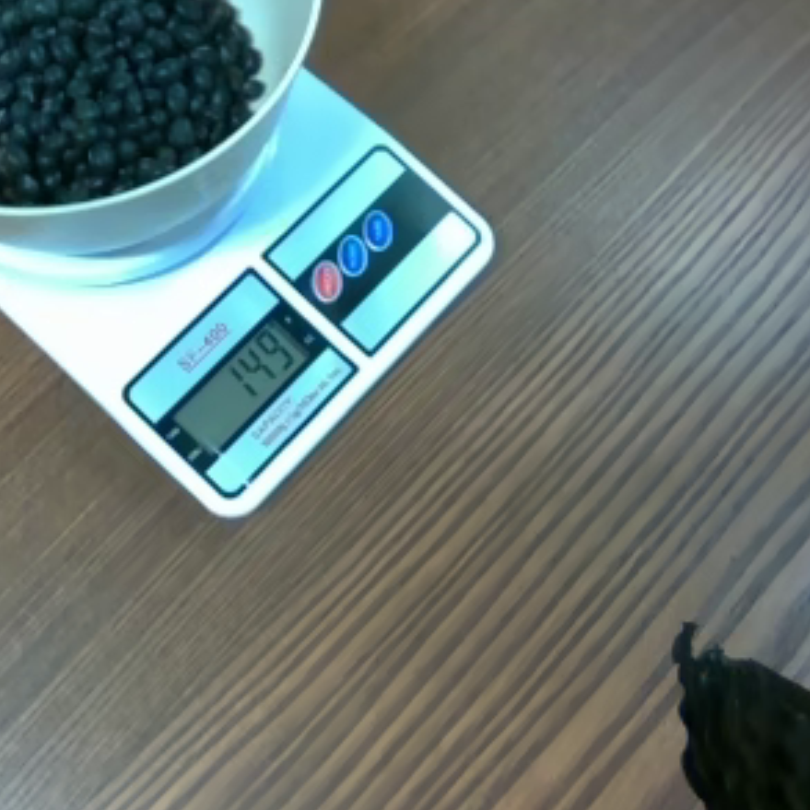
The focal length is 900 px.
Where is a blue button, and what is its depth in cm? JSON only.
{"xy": [377, 228], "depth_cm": 34.0}
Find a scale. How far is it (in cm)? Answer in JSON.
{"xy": [228, 333], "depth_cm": 32.5}
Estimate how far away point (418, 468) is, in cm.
33.4
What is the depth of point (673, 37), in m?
0.394
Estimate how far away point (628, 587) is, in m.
0.323
